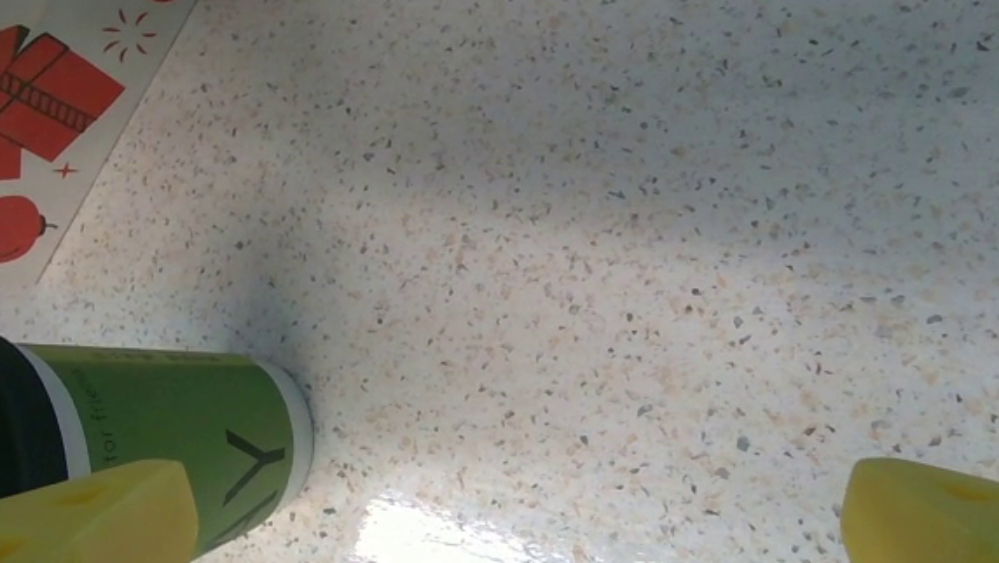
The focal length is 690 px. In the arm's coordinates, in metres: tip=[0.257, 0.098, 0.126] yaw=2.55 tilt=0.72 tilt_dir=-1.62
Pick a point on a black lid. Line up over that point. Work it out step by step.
Black lid: at (4, 450)
Where the gripper would land: (682, 407)
Offset right in the image: about -0.128 m
Offset up in the image: about -0.003 m
Image right, in the arm's axes = (cos(yaw), sin(yaw)) = (cos(2.55), sin(2.55)) = (-0.830, 0.558)
Image up, in the arm's axes = (-sin(yaw), cos(yaw)) = (-0.558, -0.830)
Move = offset right * image right + offset up * image up = -0.128 * (-0.830, 0.558) + (-0.003) * (-0.558, -0.830) = (0.108, -0.069) m
New position = tip + move = (0.257, 0.098) + (0.108, -0.069) = (0.365, 0.029) m
Distance to move = sqrt(0.108^2 + (-0.069)^2) = 0.128 m
Lined up already (within 0.02 m)? 0.128 >= 0.02, so no
